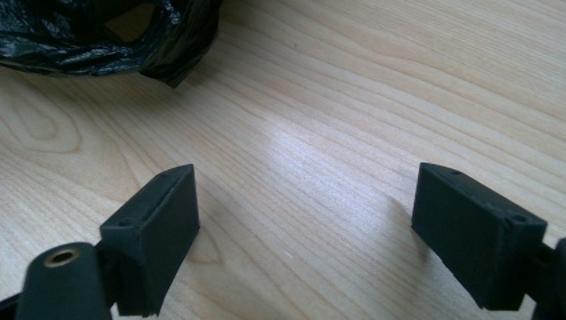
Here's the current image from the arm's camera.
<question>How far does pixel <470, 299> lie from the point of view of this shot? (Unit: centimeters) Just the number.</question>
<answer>9.3</answer>
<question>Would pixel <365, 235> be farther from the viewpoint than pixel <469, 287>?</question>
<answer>yes</answer>
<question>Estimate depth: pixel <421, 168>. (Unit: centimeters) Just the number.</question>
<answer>8.5</answer>
